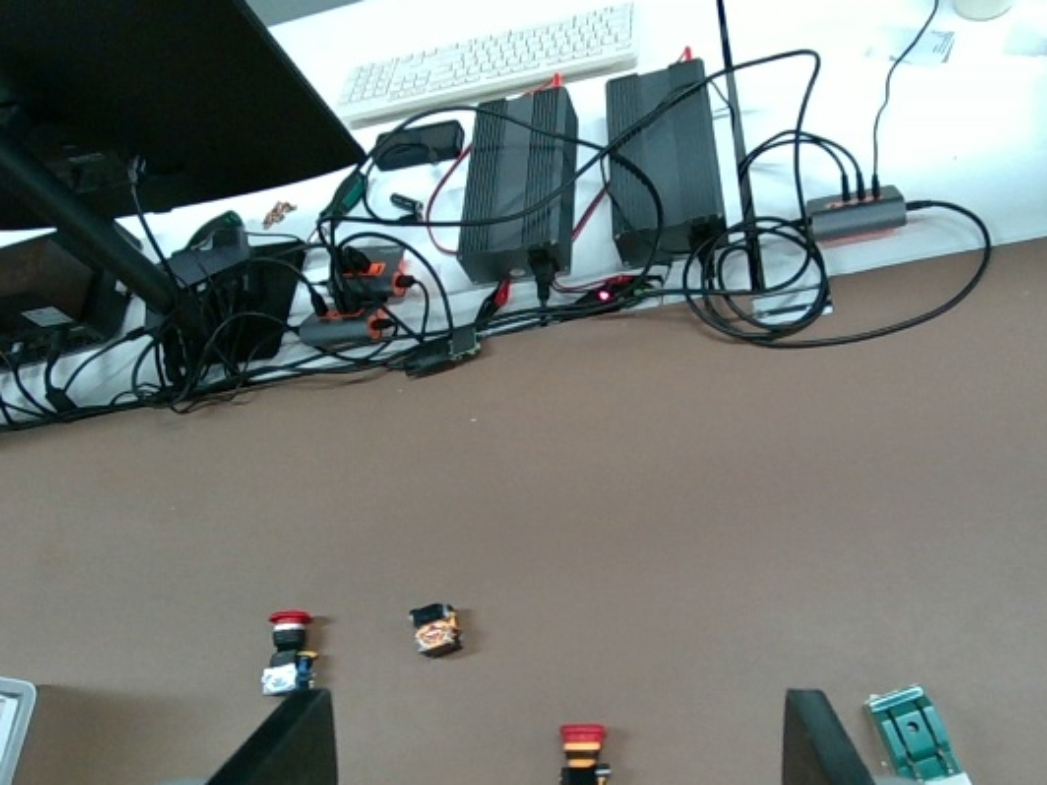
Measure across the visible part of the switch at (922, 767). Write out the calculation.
Physical size ≈ 4.1 cm
Endpoints: (902, 776), (954, 753)
Size in the image = sqrt((954 - 902)^2 + (776 - 753)^2) = 57 px
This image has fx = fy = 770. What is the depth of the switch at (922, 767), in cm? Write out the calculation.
Distance = focal length * physical size / size in the image = 770 * 4.1 / 57 = 55.4 cm
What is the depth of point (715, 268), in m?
0.813
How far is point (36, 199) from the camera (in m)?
0.744
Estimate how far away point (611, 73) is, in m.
1.005
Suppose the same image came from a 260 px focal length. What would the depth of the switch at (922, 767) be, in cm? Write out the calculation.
Distance = focal length * physical size / size in the image = 260 * 4.1 / 57 = 18.7 cm
